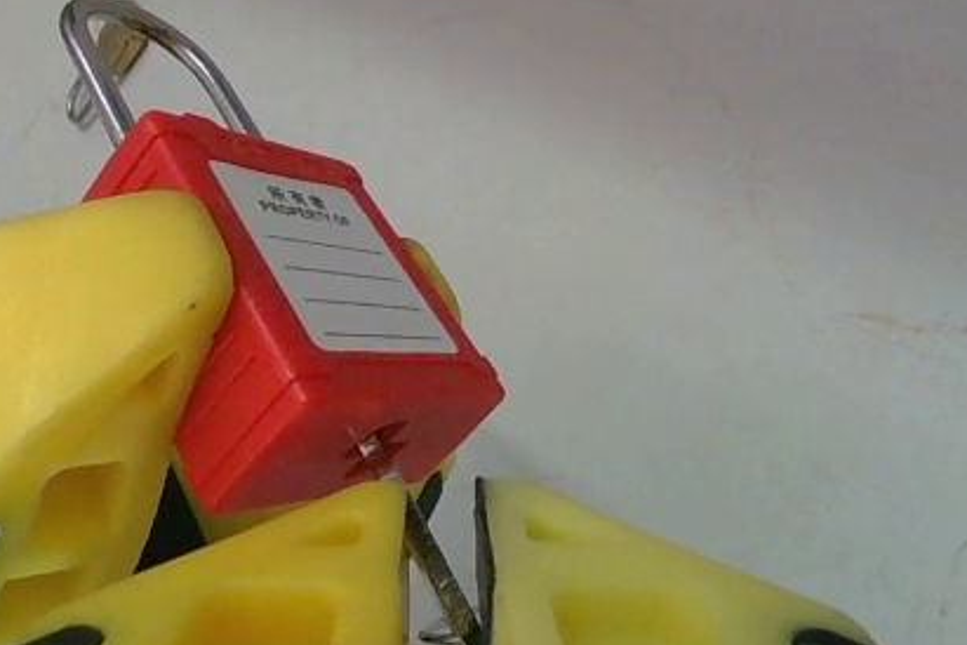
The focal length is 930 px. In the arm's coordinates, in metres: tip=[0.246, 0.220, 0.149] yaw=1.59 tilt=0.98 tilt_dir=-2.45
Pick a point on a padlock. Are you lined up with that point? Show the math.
Padlock: pixel (314, 316)
Where the gripper would land if lowered vertically: (896, 477)
Offset right in the image ≈ -0.012 m
Offset up in the image ≈ 0.021 m
Image right, in the arm's axes = (cos(yaw), sin(yaw)) = (cos(1.59), sin(1.59)) = (-0.019, 1.000)
Image up, in the arm's axes = (-sin(yaw), cos(yaw)) = (-1.000, -0.019)
Move = offset right × image right + offset up × image up = -0.012 × (-0.019, 1.000) + 0.021 × (-1.000, -0.019) = (-0.021, -0.012) m
New position = tip + move = (0.246, 0.220) + (-0.021, -0.012) = (0.225, 0.208) m
Distance to move = √((-0.021)² + (-0.012)²) = 0.024 m
Lined up (within 0.02 m)? 0.024 ≥ 0.02, so no
